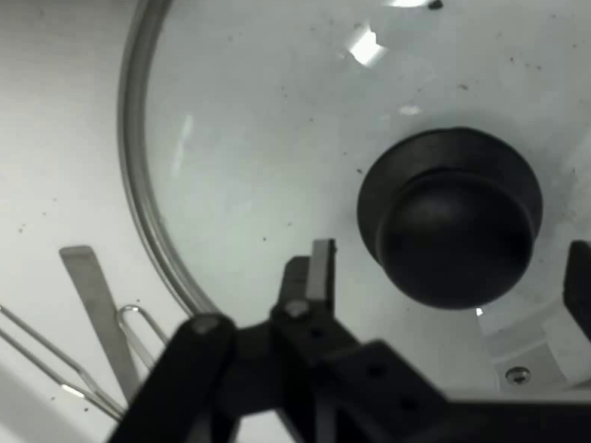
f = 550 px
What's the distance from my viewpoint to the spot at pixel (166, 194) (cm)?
24.5 cm
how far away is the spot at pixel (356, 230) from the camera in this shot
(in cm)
23.6 cm
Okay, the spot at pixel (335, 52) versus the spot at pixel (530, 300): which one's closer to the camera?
the spot at pixel (335, 52)
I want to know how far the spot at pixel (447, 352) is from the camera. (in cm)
25.7 cm
